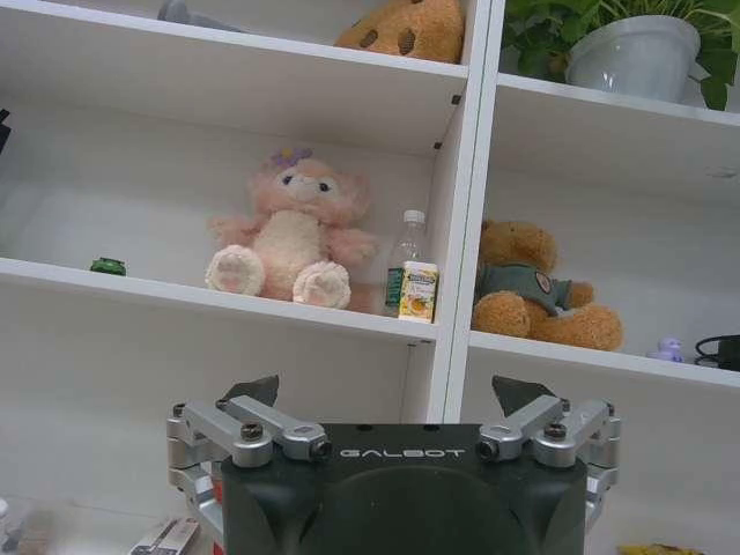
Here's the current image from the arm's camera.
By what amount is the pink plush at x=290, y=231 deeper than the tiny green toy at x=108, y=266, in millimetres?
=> 94 mm.
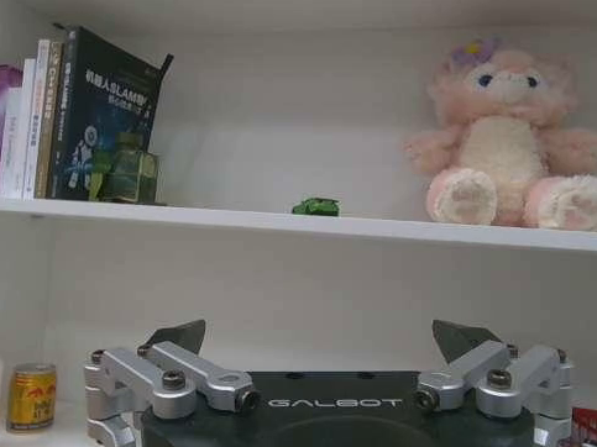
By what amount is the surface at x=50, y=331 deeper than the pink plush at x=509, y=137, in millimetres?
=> 284 mm.
